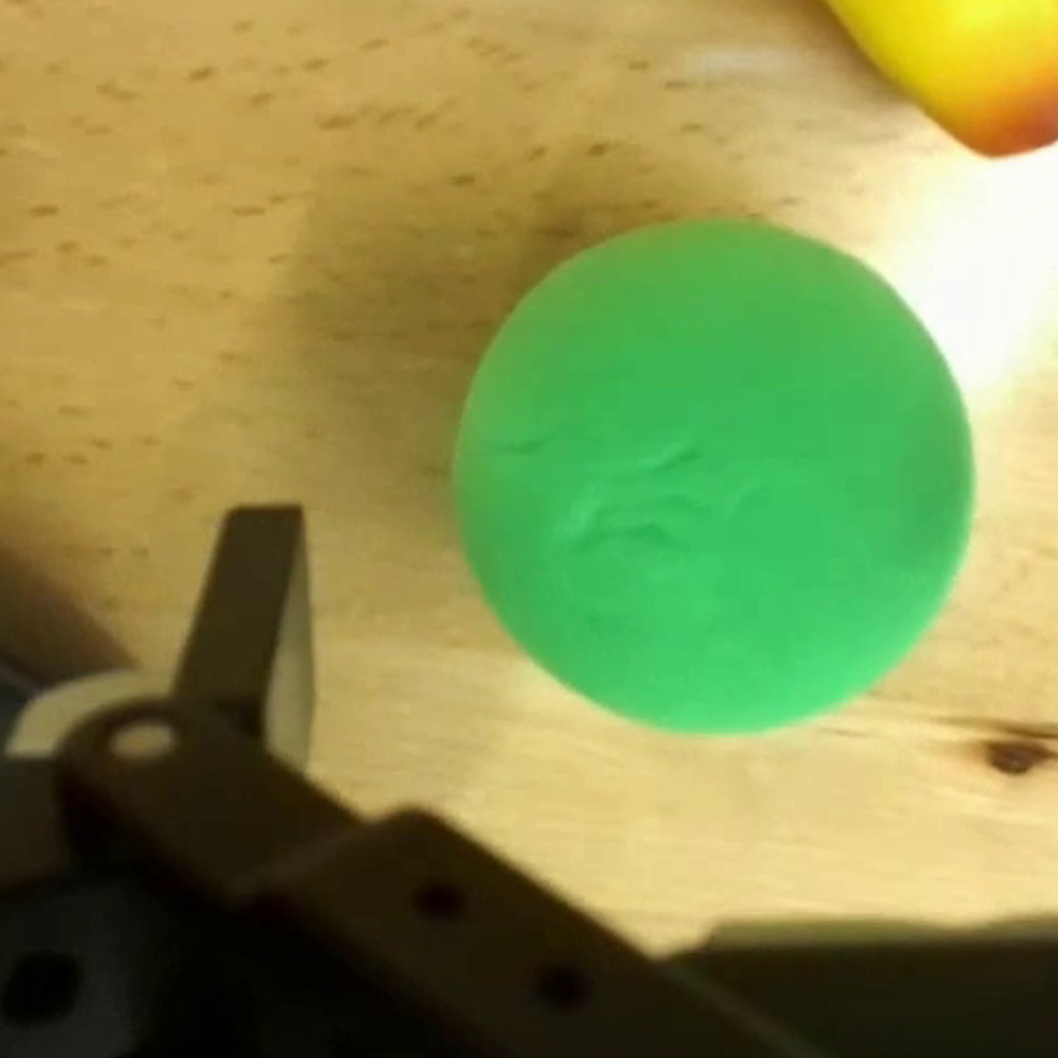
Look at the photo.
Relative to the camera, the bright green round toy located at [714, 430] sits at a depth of 6.5 inches.
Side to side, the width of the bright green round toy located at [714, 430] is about 2.2 inches.
